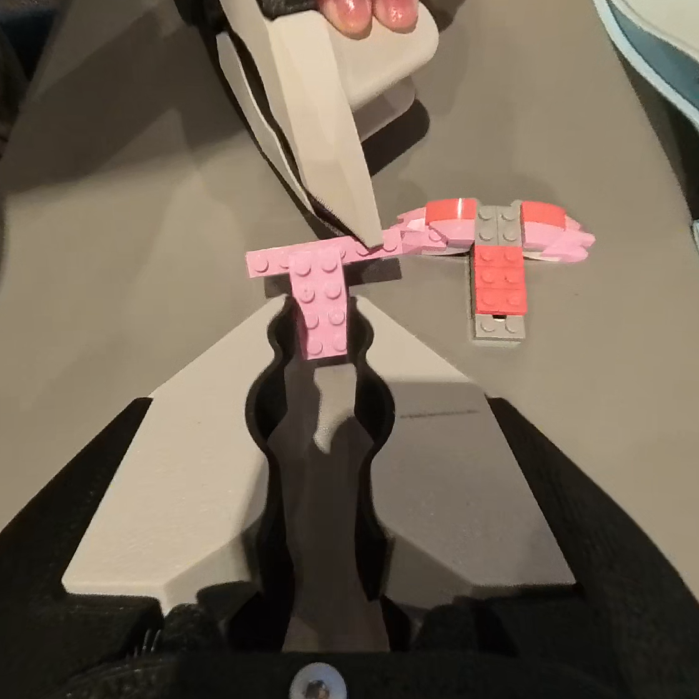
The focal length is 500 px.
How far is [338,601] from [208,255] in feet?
0.406

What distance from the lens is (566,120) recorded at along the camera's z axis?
204 mm

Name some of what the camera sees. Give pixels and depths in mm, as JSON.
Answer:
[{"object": "grey table", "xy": [114, 150], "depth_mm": 196}]

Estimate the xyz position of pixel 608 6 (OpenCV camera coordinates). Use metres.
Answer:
(0.111, -0.149, 0.224)

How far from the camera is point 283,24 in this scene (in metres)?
0.130

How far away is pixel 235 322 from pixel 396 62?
0.096 metres

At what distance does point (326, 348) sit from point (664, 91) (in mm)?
161

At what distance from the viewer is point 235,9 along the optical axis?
14.5 centimetres

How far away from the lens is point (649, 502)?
0.158m

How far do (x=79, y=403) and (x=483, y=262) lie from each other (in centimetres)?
14.4

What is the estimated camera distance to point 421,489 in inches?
3.07

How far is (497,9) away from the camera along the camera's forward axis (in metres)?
0.223

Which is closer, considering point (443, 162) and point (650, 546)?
point (650, 546)

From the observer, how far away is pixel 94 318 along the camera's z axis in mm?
173

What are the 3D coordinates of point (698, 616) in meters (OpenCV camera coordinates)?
(0.042, 0.032, 0.064)

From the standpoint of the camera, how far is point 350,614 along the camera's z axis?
0.479ft
